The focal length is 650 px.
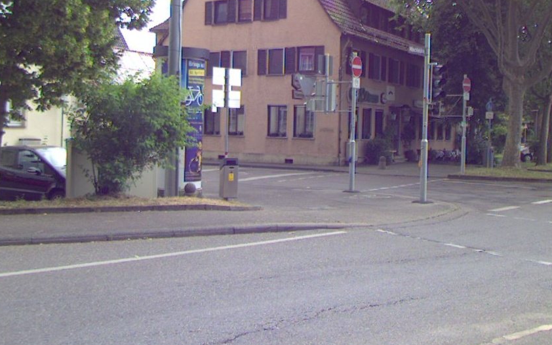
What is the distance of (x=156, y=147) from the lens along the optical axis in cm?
1265

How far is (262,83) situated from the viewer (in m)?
34.6

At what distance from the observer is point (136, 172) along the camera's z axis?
556 inches

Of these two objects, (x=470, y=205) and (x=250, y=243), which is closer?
(x=250, y=243)

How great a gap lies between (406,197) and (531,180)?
10.3 meters

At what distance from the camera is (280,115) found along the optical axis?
34.6 m

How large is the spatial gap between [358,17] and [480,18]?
28.9 feet

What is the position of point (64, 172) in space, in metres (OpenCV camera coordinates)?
(-4.44, -0.01, 13.53)

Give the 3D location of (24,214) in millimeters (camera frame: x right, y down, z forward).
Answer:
(-3858, 603, 9882)

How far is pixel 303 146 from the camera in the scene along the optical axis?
33390mm

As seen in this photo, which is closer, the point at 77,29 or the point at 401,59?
the point at 77,29

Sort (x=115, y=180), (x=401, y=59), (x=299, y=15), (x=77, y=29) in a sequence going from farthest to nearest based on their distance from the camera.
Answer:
(x=401, y=59) → (x=299, y=15) → (x=115, y=180) → (x=77, y=29)

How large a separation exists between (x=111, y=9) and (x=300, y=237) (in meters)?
5.31

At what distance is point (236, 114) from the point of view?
134ft

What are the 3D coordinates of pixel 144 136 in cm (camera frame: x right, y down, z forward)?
(-247, -65, 1207)

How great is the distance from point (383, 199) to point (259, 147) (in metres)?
19.5

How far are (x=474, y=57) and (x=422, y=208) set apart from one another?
967 inches

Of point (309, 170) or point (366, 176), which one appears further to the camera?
point (309, 170)

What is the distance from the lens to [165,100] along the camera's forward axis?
12164 millimetres

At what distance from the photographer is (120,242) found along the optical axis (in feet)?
28.5

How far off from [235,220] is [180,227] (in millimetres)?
938

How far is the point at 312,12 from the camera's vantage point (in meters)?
32.7

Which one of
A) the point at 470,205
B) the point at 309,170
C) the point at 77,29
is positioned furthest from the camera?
the point at 309,170
